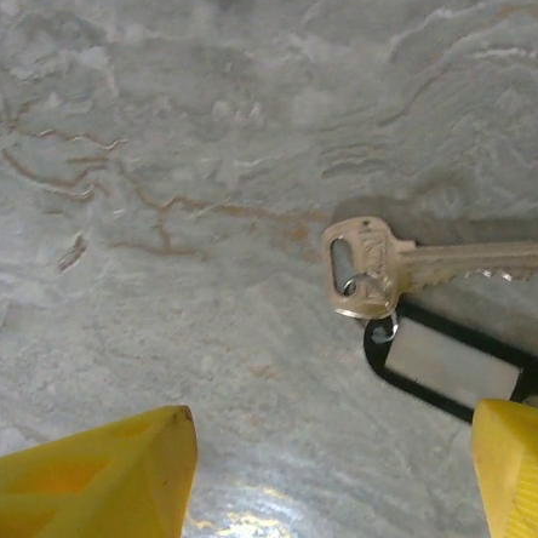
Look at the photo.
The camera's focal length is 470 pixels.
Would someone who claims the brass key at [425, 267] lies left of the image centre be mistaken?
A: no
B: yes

B

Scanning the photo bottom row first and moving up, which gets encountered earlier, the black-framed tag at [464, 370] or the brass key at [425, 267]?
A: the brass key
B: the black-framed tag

B

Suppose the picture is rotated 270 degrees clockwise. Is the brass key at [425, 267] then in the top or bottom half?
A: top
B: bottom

A

